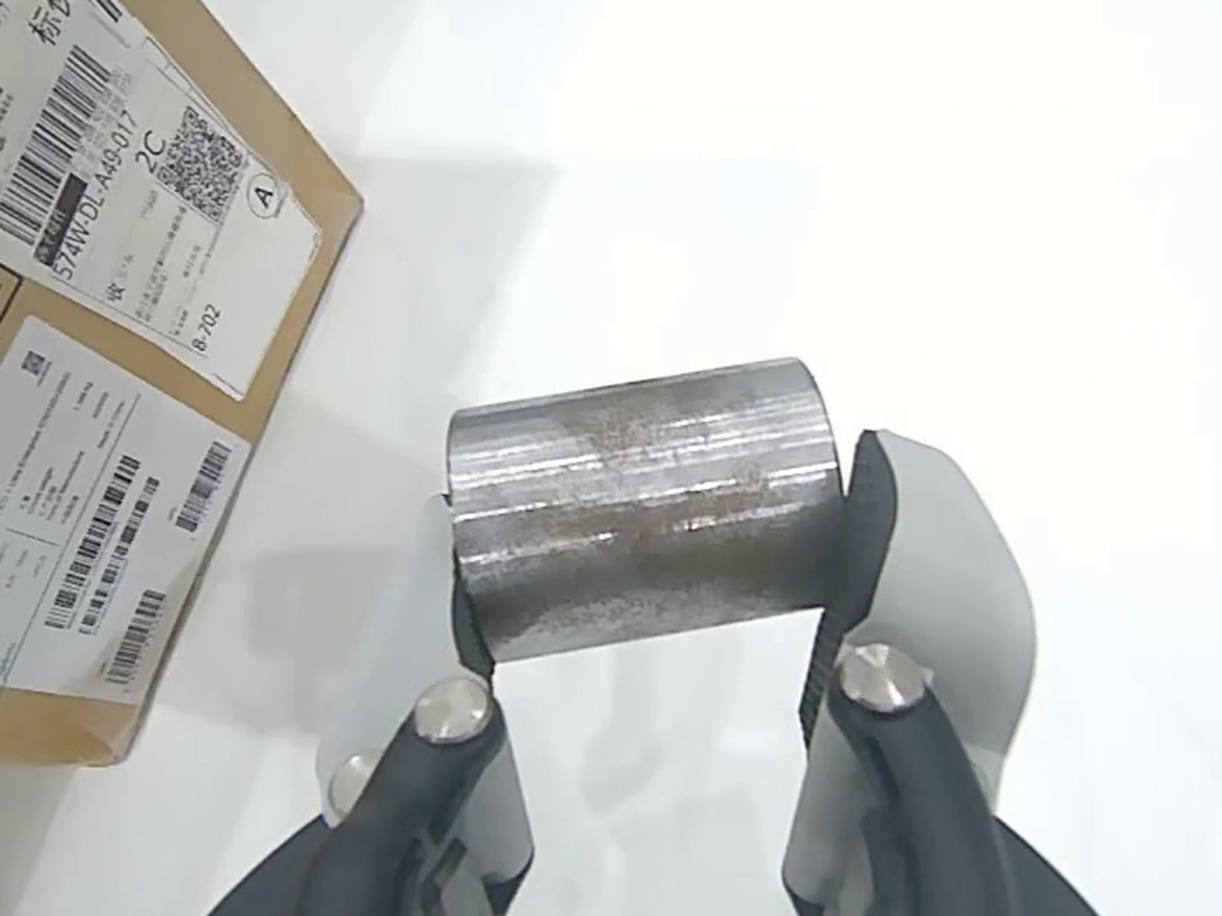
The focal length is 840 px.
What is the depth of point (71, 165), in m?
0.226
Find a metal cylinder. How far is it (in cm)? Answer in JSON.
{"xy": [673, 503], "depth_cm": 10.6}
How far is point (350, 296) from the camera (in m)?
0.326
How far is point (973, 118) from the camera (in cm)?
29.3
